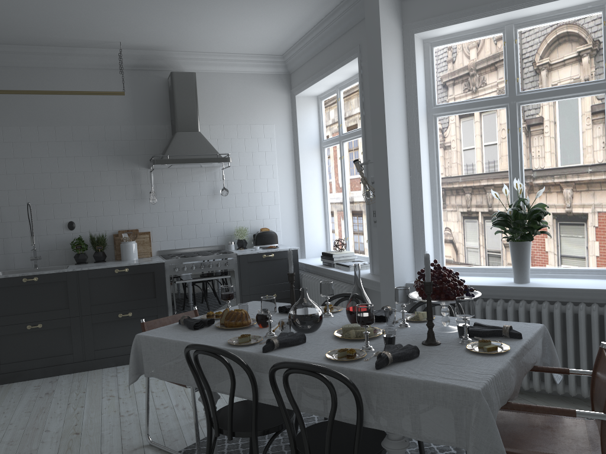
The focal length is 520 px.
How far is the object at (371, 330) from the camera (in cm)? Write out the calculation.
Edges: (333, 334), (382, 331)
Actual size ≈ 25.3 cm
Apparent size = √((382 - 333)² + (334 - 331)²) = 49 px
Depth = focal length × actual size / apparent size = 520 × 25.3 / 49 = 268.5 cm
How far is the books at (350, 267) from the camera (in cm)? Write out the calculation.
Edges: (335, 267), (369, 268)
Actual size ≈ 34.7 cm
Apparent size = √((369 - 335)² + (268 - 267)²) = 34 px
Depth = focal length × actual size / apparent size = 520 × 34.7 / 34 = 530.7 cm
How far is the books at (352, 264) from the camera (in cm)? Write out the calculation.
Edges: (335, 264), (368, 264)
Actual size ≈ 33.7 cm
Apparent size = 368 - 335 = 33 px
Depth = focal length × actual size / apparent size = 520 × 33.7 / 33 = 531.0 cm
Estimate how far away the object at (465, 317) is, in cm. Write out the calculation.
Edges: (463, 296), (466, 342)
Actual size ≈ 21.7 cm
Apparent size = √((466 - 463)² + (342 - 296)²) = 46 px
Depth = focal length × actual size / apparent size = 520 × 21.7 / 46 = 245.3 cm
